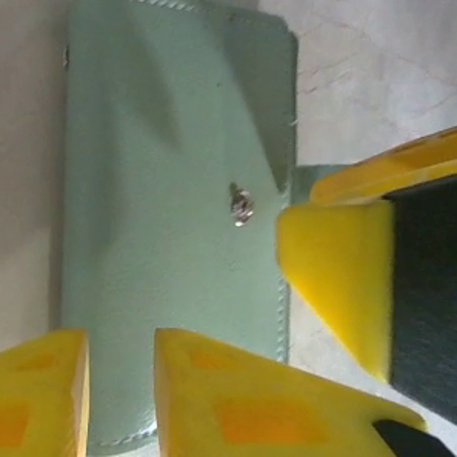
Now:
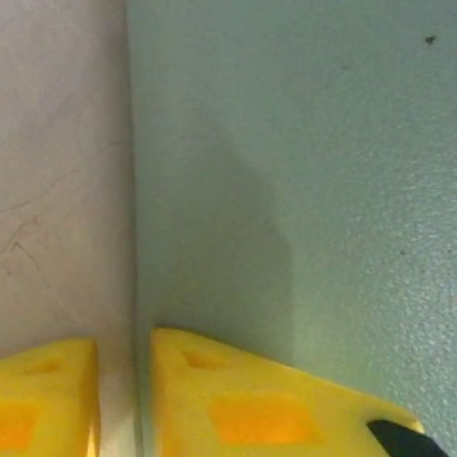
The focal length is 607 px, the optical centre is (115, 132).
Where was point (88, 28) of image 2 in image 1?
[0, 38]
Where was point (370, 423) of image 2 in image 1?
on the gripper
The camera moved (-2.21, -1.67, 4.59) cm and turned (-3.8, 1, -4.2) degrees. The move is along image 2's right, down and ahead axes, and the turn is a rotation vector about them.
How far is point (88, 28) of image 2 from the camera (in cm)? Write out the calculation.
Match in image 1: (0, 38)
Lens distortion: small
Without the rotation = (0, 38) rotated by (3.8, -1, 4.2) degrees = (-4, -13)
Shift in x = -4 - 88 = -92 px
Pixels from centre = -4 - 115 = -119 px
Depth = (focal length * move right - pixels from centre * move ahead) / shift = (607 * (-2.21) - (-119) * 4.59) / (-92) = (-1341.47 - (-546.21)) / (-92) = -795.26 / (-92) = 8.6 cm
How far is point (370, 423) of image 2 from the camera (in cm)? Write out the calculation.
Match in image 1: it moves with the camera, so can't triangulate
Estimated depth: about 6.2 cm
